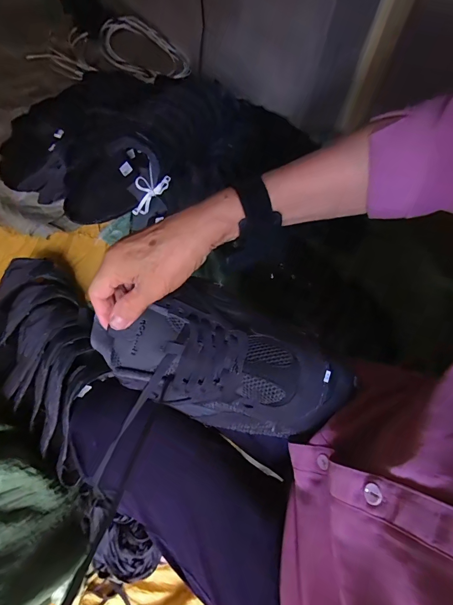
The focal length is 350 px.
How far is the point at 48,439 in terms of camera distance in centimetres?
63.7

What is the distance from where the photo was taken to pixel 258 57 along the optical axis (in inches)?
43.72

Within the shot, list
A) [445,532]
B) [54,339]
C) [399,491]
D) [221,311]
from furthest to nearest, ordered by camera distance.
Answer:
1. [54,339]
2. [221,311]
3. [399,491]
4. [445,532]

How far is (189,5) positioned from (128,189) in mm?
708

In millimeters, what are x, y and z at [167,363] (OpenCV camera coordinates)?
(-54, 56, 319)

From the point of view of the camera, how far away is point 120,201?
2.878 ft

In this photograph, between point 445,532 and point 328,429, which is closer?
point 445,532

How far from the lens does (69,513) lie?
65.3 cm

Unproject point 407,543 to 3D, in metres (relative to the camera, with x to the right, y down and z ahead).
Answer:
(0.103, 0.137, 0.197)

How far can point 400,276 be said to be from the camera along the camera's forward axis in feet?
2.70

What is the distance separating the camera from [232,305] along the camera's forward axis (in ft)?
1.20

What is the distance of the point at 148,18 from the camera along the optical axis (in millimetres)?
1344

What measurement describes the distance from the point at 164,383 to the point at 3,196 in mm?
990

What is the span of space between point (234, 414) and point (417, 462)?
16.5 centimetres

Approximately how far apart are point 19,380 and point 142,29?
4.292 feet

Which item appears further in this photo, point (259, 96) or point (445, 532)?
point (259, 96)

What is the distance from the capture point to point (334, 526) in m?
0.24

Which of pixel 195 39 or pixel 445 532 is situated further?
pixel 195 39

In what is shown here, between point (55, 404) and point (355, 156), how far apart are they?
64.7 cm

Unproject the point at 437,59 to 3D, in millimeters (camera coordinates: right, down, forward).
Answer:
(675, -778, 1107)

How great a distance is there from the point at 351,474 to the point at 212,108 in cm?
90.4

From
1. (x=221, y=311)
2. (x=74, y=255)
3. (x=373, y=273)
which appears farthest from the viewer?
(x=74, y=255)

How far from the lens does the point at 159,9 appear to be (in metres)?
1.26
